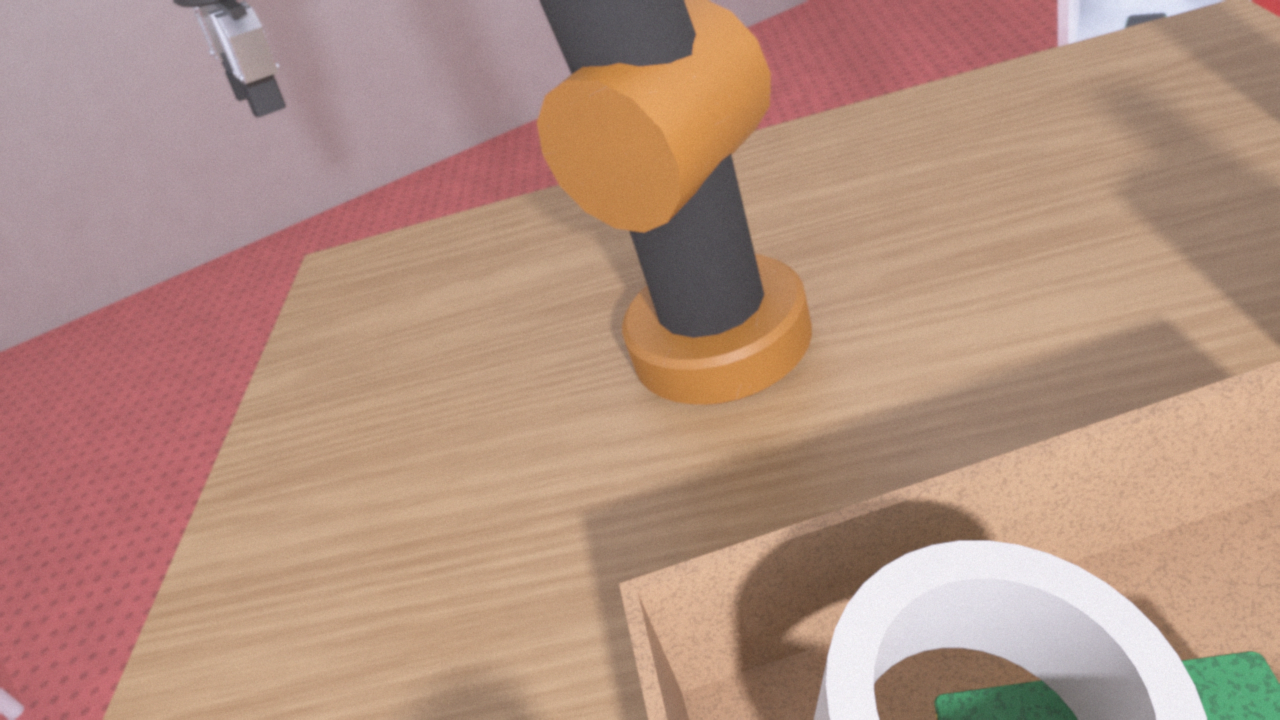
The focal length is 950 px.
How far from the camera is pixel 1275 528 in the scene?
1.291 feet

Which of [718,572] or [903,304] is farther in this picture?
[903,304]

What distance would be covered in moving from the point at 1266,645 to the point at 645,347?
1.068 ft

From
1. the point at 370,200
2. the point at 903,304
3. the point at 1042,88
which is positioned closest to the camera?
the point at 903,304

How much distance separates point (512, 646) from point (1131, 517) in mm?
283

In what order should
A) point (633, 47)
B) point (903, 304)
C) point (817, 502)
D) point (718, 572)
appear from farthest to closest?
point (903, 304), point (817, 502), point (633, 47), point (718, 572)

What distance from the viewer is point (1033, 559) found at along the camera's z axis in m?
0.29

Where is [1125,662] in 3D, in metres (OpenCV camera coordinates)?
(0.140, 0.087, 0.274)

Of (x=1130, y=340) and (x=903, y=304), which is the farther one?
(x=903, y=304)

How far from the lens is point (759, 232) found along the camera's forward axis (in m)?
0.68

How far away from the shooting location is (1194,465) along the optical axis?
0.39 m

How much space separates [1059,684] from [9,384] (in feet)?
9.89

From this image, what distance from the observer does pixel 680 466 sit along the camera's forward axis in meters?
0.52

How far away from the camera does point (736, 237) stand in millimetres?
520

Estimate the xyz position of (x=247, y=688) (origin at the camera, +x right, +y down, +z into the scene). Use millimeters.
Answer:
(-200, 167, 484)

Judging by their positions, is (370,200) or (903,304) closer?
(903,304)

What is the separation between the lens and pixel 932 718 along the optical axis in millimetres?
371

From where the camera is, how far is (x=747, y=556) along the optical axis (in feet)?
1.20

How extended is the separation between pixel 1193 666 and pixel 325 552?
0.43 metres

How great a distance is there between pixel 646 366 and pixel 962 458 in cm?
18.2

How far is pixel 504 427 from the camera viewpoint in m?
0.59

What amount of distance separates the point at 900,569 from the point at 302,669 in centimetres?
32.9

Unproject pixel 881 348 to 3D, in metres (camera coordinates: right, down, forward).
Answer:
(0.140, -0.007, 0.552)
